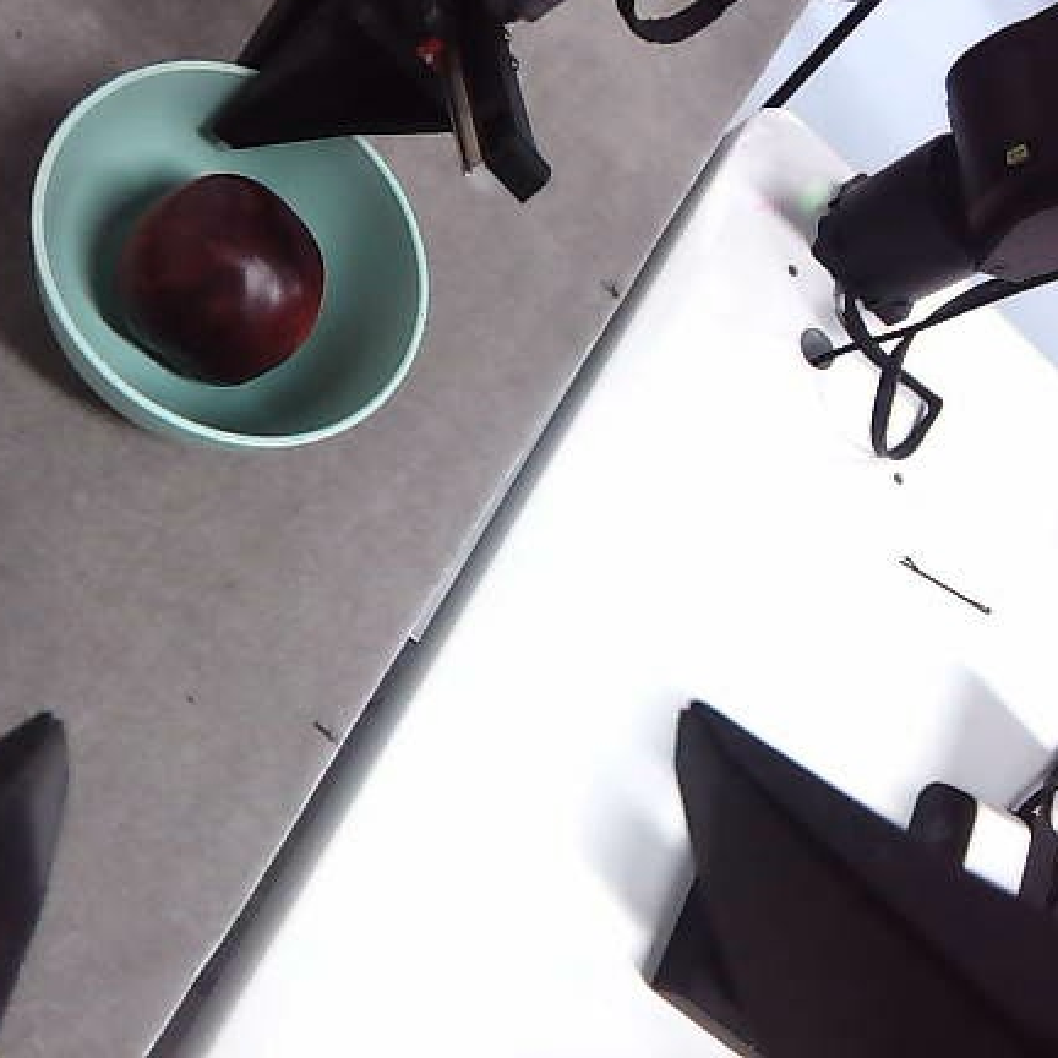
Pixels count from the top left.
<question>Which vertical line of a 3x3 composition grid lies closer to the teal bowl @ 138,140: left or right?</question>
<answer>left</answer>
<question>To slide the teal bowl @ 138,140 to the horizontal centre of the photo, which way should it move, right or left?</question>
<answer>right</answer>
